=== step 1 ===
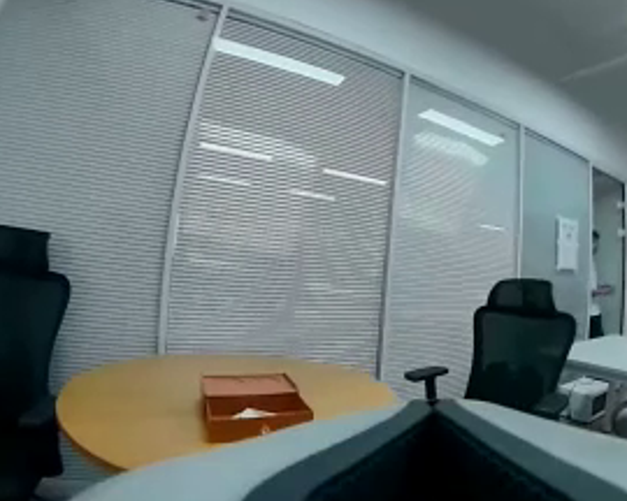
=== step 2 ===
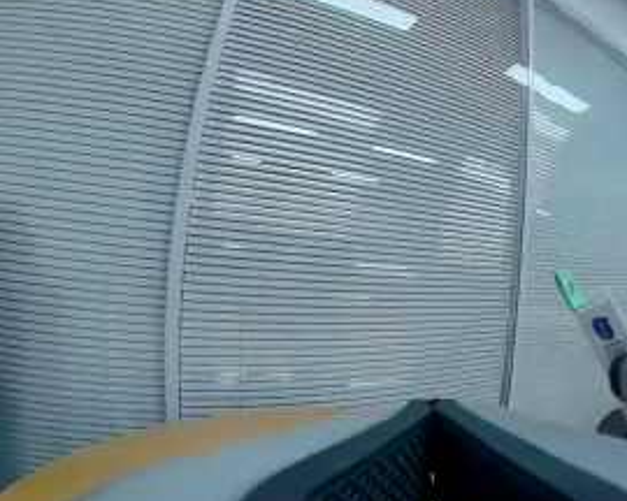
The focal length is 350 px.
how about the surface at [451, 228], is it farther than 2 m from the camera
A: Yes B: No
B

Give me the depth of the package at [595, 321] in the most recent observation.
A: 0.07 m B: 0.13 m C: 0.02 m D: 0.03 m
B

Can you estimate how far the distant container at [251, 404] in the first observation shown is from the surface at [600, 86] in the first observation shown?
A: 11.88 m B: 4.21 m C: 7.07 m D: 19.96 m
B

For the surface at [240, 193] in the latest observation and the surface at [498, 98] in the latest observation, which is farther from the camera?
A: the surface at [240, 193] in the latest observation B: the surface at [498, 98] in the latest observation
B

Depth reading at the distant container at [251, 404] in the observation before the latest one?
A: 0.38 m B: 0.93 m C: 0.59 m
B

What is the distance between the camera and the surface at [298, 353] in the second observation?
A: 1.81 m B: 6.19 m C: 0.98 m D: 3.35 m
C

